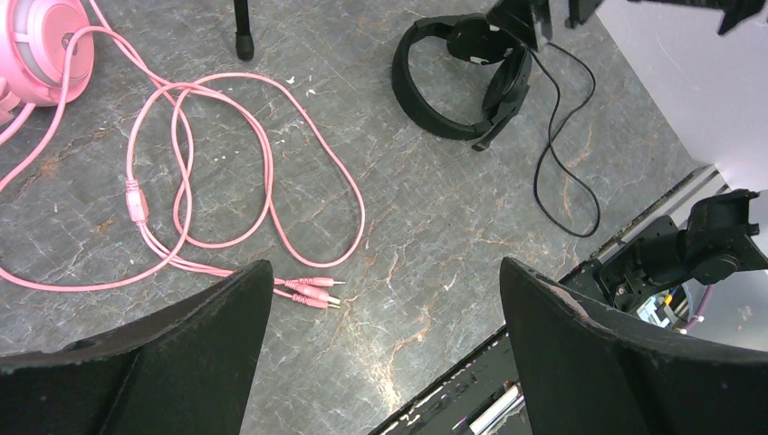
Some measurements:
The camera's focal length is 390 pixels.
1. If a sensor reports each object's distance from the lens in meters, which reading would be lower, the black headphones or the earcup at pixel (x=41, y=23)?
the earcup
2. If the black headphones stays put and the earcup is nudged so they touch, which way is the earcup nudged, right or left, as the camera sees it?
right
3. A person stands opposite the camera, facing it. Is 'reach right from the black headphones' the right advice for getting the earcup?
yes
